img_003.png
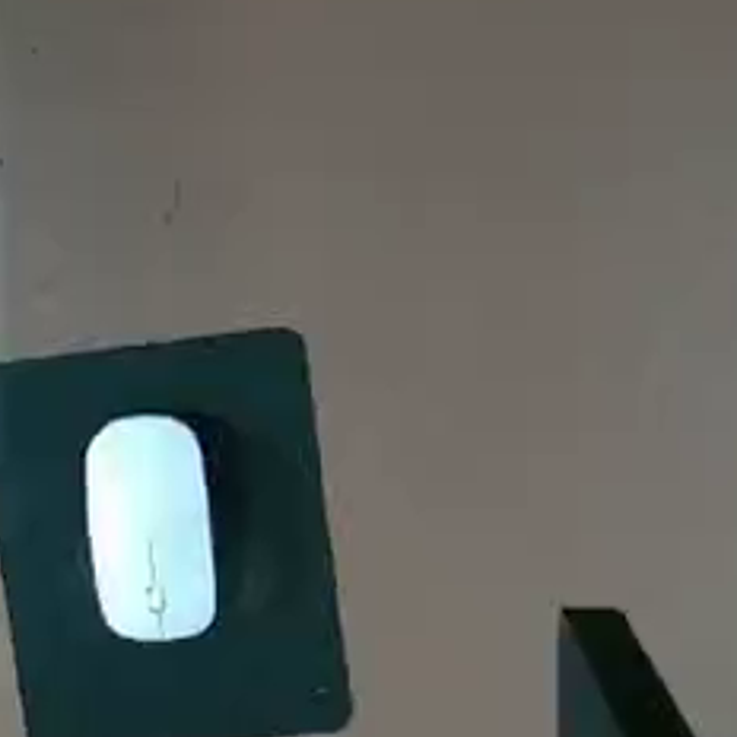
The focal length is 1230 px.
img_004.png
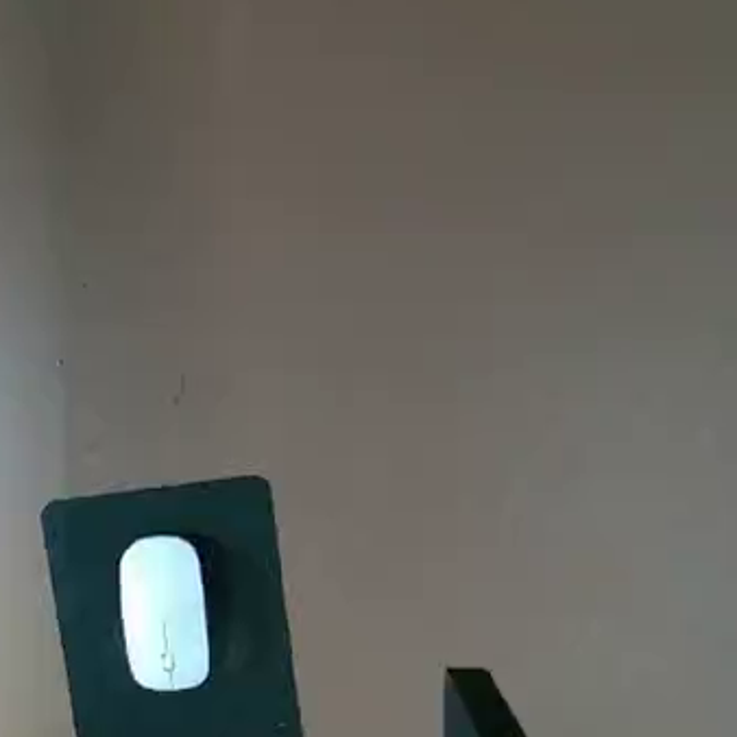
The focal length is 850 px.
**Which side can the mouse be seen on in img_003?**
left

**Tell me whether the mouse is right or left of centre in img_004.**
left

